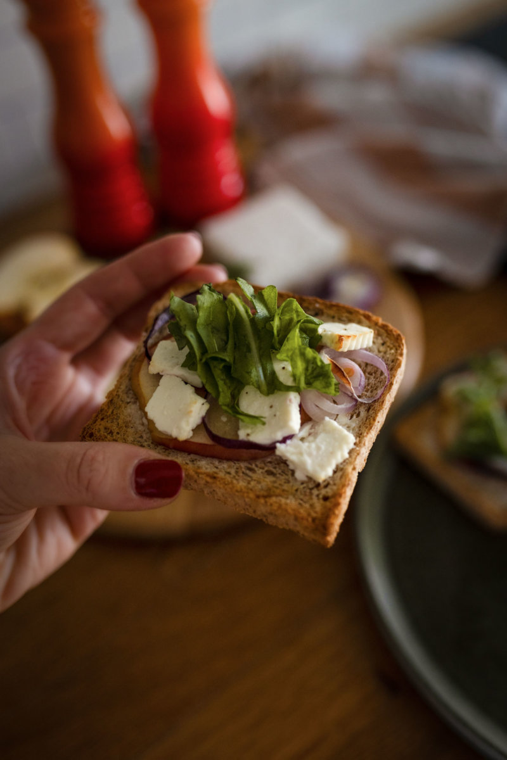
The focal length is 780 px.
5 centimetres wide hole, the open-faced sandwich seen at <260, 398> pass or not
nope
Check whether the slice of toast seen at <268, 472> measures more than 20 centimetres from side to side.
nope
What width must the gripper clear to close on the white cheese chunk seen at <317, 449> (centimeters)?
Approximately 2.0 centimetres.
